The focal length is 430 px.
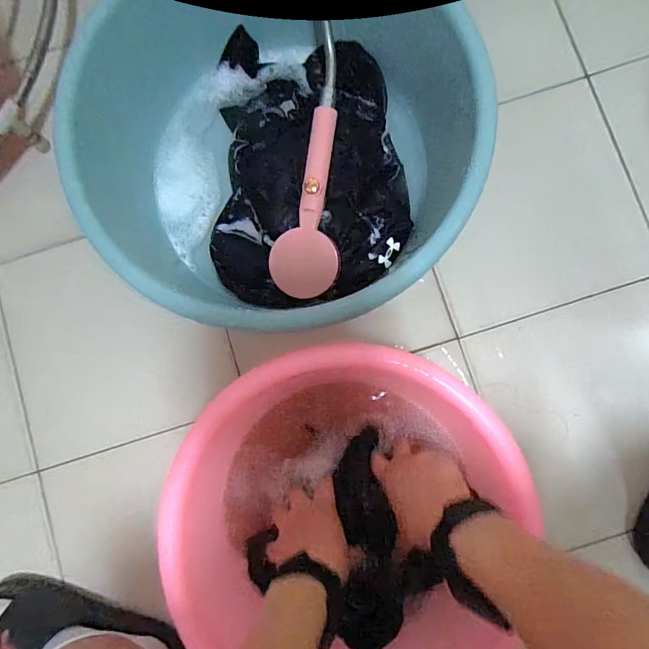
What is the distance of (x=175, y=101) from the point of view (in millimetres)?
607

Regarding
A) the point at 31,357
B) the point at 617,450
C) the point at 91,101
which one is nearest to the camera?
the point at 91,101

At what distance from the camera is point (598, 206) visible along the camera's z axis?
579 millimetres

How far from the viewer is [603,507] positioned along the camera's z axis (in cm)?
55.8

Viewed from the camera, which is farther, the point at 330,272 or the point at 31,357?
the point at 31,357

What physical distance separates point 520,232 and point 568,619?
18.31 inches

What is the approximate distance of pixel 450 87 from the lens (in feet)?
1.578

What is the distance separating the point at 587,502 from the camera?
0.559m

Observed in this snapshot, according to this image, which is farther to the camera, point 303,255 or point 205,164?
point 205,164

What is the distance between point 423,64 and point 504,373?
399mm

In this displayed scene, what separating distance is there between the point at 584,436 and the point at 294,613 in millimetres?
441

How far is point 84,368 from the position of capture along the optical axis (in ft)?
2.123

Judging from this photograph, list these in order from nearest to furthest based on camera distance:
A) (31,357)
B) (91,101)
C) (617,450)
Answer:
(91,101), (617,450), (31,357)

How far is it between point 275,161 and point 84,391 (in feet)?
1.430

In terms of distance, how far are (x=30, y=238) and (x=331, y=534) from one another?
60.9 cm

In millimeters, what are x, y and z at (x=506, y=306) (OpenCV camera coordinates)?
(251, -25, 598)

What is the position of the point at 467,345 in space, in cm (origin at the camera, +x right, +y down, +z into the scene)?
(19.2, 2.8, 58.4)

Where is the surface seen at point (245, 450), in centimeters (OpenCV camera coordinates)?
(-9.9, 15.7, 54.1)

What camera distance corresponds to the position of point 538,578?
0.296 m

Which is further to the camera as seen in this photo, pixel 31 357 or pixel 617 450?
pixel 31 357

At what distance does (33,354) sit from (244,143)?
0.425 m

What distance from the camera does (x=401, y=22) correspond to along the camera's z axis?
1.675 ft

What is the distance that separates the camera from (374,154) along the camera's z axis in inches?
22.93
